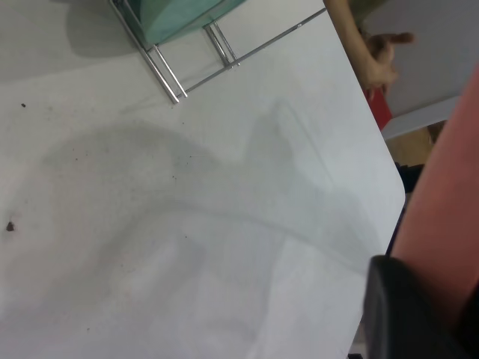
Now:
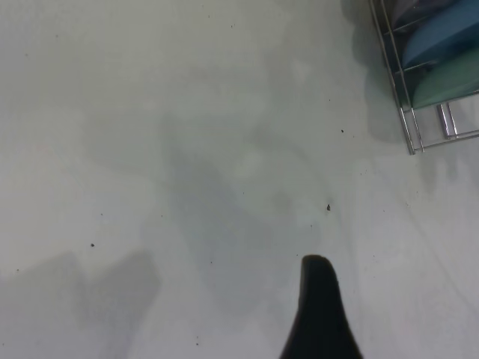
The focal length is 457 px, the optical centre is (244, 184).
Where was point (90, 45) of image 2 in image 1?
out of view
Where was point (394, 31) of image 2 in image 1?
out of view
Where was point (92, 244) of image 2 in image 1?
out of view
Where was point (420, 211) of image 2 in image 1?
[200, 176]
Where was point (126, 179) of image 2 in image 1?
out of view
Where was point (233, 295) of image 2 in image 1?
out of view
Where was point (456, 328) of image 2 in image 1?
[281, 298]
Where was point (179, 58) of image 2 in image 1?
out of view
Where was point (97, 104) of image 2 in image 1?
out of view
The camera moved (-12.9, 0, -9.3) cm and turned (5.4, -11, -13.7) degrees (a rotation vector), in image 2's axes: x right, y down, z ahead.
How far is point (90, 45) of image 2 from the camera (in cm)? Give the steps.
In image 1: out of view, so can't triangulate
Estimated depth ≈ 21.9 cm
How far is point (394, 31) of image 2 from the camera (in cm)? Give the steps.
In image 1: out of view, so can't triangulate
Estimated depth ≈ 39.2 cm
